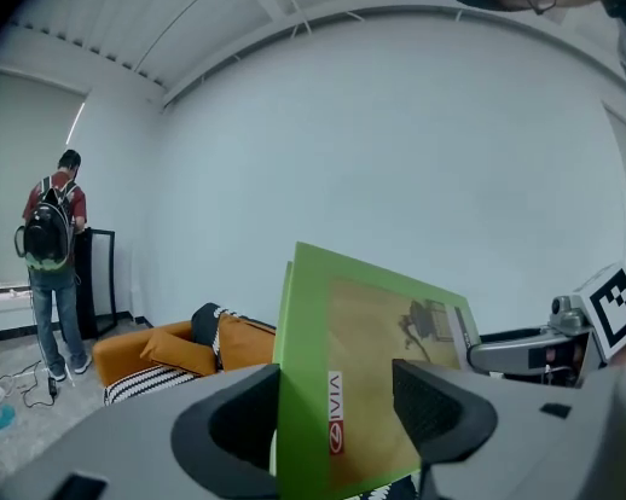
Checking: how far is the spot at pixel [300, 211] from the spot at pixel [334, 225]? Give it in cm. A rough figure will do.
Looks like 19 cm.
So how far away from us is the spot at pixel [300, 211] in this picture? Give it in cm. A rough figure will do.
It's roughly 86 cm from the lens.
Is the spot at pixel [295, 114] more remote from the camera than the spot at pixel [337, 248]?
yes
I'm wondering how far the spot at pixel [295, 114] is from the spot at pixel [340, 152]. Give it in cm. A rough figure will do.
Roughly 43 cm.
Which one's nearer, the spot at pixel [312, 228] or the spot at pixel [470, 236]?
I'd say the spot at pixel [470, 236].
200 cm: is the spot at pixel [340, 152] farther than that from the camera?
no
